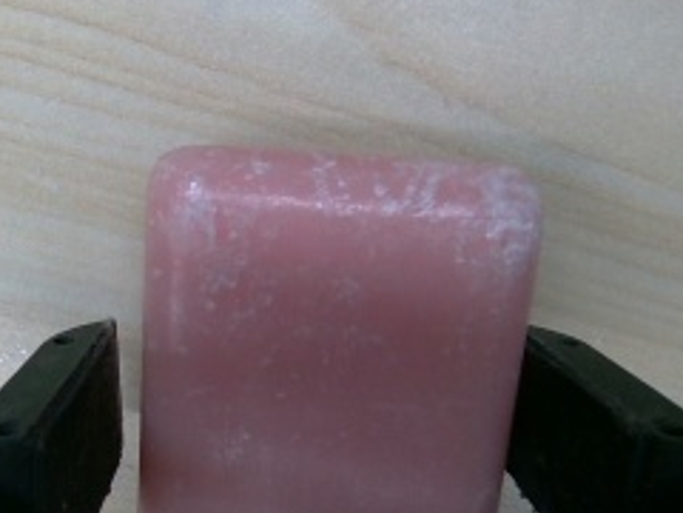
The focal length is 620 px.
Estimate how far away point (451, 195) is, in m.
0.069
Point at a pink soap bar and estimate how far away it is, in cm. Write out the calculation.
Pixel: (342, 266)
Edge pixels: (143, 401), (509, 417)
Span in pixels = sqrt((509 - 143)^2 + (417 - 401)^2) = 366 px
Real span: about 4.4 cm
Depth = focal length * real span / span in pixels = 620 * 4.4 / 366 = 7.5 cm
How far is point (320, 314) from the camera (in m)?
0.072
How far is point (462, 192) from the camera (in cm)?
6.9
